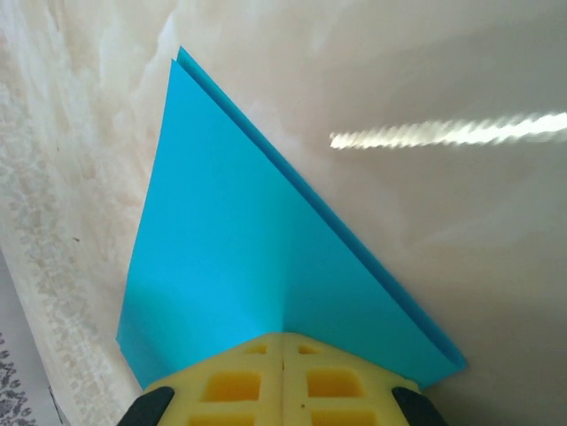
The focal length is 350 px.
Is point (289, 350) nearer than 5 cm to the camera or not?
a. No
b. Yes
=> a. No
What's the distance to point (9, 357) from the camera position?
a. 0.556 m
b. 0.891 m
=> a. 0.556 m
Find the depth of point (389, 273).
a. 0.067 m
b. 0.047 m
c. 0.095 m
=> a. 0.067 m
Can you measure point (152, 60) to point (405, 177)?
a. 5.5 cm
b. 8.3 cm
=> b. 8.3 cm
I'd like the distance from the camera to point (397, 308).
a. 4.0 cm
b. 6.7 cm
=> b. 6.7 cm
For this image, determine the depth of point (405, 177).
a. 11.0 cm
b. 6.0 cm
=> b. 6.0 cm
